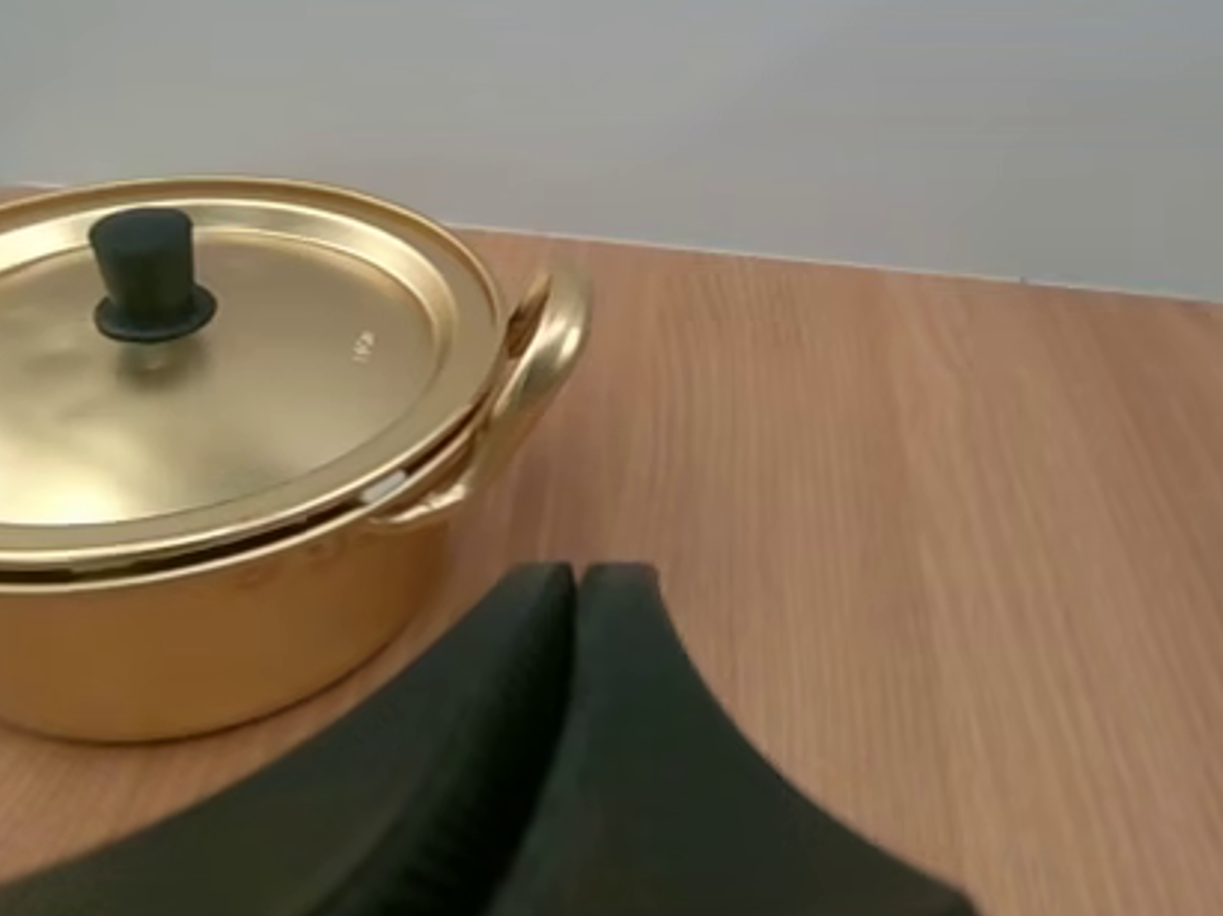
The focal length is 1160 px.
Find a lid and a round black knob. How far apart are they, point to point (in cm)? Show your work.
Lid: pixel (87, 379), depth ≈ 24.3 cm
Round black knob: pixel (141, 245), depth ≈ 24.1 cm
Gap in the image plane ≈ 3.1 cm
Depth gap = 24.3 - 24.1 = 0.2 cm
Straight-line distance = √(gap in the image plane² + depth gap²) = √(3.1² + 0.2²) = 3.1 cm
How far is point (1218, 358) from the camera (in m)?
0.457
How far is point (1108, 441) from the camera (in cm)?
40.0
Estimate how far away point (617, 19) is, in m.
0.452
